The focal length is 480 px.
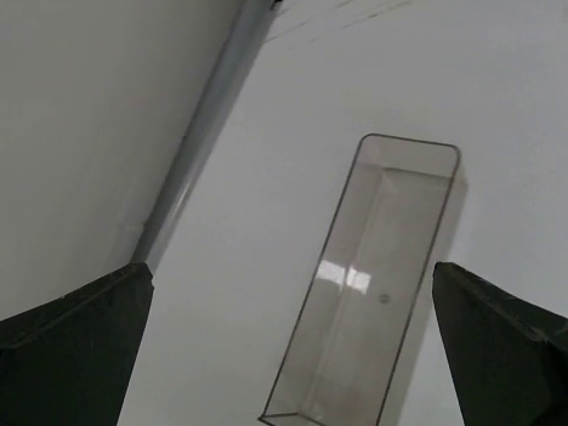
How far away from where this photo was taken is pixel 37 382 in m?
0.09

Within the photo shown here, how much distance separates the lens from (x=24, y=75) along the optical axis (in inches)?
16.69

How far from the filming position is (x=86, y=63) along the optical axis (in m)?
0.47

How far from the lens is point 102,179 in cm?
51.8

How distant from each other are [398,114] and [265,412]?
0.28 meters

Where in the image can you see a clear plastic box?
(382,274)

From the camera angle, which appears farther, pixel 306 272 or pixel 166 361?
pixel 166 361

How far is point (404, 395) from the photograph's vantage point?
345 millimetres

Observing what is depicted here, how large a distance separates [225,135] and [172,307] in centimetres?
18.7

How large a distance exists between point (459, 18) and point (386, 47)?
0.233 ft

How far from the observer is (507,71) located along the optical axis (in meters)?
0.40

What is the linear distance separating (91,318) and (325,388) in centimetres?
29.4

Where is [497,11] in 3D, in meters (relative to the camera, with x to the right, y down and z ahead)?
(0.193, -0.183, 0.421)

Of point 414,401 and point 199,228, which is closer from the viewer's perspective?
point 414,401

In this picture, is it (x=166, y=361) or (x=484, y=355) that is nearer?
(x=484, y=355)

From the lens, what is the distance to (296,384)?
38.4 cm

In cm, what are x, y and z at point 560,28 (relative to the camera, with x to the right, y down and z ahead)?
(23.3, -15.6, 38.9)

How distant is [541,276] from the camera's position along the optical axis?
331mm
